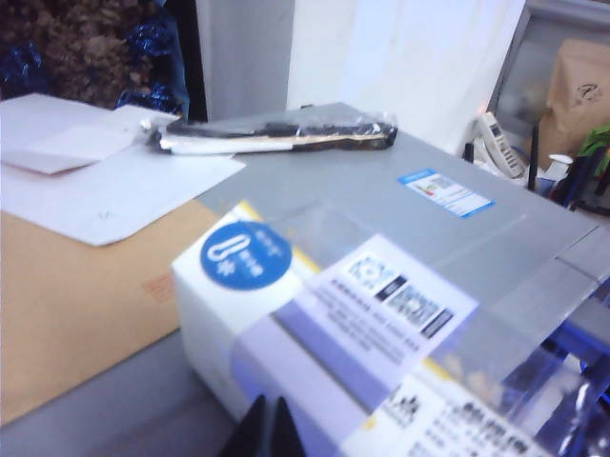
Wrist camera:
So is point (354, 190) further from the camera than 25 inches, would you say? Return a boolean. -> False
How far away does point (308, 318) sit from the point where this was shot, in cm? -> 12.1
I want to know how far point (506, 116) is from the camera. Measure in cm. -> 112.3
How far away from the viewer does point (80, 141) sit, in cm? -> 32.3
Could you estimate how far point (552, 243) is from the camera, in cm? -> 29.9
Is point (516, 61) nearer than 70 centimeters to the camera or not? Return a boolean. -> False
